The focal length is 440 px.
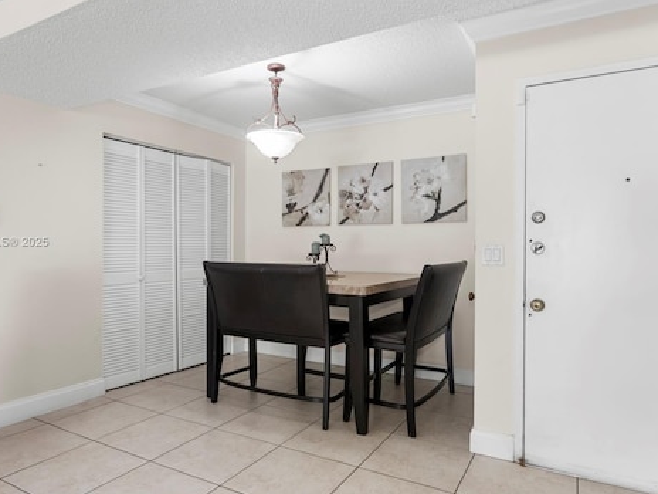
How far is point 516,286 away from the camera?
2.27m

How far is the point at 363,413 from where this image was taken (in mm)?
2605

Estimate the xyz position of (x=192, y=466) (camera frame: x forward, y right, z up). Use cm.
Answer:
(224, -70, -112)

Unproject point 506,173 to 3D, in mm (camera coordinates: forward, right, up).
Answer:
(2299, 923, 381)

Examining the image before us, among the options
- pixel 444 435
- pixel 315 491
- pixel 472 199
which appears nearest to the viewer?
pixel 315 491

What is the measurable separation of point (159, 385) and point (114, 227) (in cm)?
133

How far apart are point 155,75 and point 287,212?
2183mm

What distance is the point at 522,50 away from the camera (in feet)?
7.40

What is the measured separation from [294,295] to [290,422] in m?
0.83

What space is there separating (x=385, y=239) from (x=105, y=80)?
98.6 inches

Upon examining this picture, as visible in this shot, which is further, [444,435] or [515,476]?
[444,435]

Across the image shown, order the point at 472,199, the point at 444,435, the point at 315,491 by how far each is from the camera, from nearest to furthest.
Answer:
the point at 315,491
the point at 444,435
the point at 472,199

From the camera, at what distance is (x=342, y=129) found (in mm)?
4203

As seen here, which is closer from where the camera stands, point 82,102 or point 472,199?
point 82,102

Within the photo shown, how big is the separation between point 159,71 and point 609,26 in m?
2.27

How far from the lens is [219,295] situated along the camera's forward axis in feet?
10.1

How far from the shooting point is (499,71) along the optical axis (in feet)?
7.57

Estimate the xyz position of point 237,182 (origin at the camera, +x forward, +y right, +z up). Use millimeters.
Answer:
(4631, -974, 686)

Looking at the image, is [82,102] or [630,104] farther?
[82,102]

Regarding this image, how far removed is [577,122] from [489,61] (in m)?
0.55

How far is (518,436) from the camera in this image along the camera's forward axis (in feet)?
7.45

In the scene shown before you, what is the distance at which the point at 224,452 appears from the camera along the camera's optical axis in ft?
7.87

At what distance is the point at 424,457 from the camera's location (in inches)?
92.7
